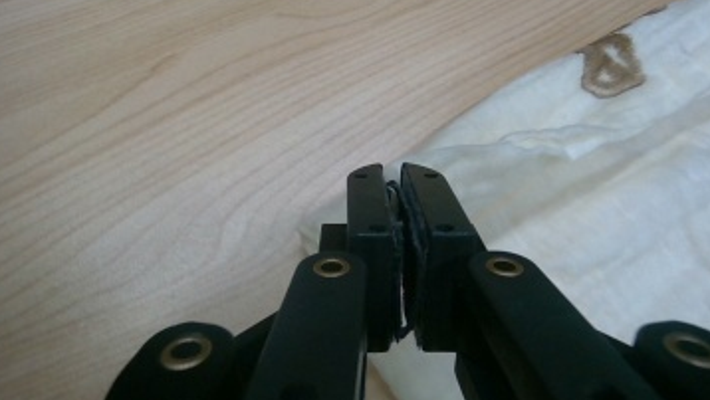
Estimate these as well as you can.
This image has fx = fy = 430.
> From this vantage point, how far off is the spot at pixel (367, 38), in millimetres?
Approximately 176mm.
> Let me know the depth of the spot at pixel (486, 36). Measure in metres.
Approximately 0.181m.
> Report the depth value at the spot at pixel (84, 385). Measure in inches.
Approximately 4.7in.
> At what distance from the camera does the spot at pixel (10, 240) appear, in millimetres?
Approximately 133mm.
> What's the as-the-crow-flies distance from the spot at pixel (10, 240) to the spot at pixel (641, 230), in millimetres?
Approximately 202mm.
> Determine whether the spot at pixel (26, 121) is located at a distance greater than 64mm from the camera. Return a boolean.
True
